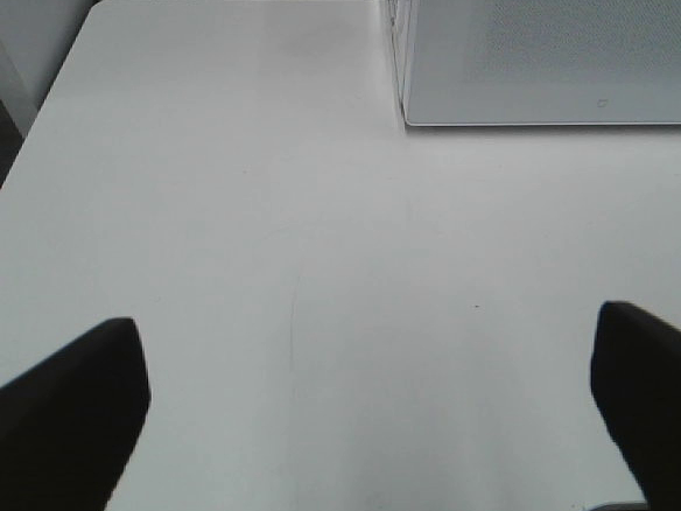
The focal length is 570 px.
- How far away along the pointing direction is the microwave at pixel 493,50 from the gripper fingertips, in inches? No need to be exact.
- 16 inches
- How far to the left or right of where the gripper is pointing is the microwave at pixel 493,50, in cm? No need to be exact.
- 11 centimeters to the right
